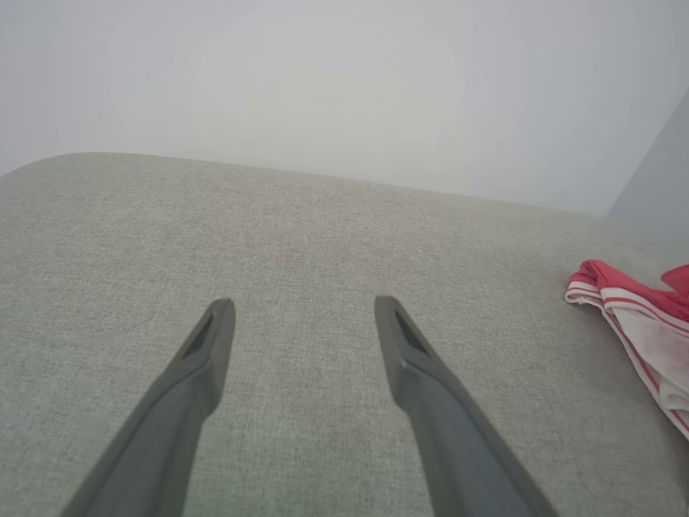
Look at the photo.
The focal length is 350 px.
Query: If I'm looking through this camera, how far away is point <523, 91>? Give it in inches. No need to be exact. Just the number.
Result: 22
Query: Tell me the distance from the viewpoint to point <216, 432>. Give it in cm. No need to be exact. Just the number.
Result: 16
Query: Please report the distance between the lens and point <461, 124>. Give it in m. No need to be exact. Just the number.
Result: 0.59
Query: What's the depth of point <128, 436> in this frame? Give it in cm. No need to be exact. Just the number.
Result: 6
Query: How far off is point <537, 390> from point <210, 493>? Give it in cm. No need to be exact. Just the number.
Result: 18
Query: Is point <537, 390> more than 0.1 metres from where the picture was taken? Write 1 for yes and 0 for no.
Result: 1
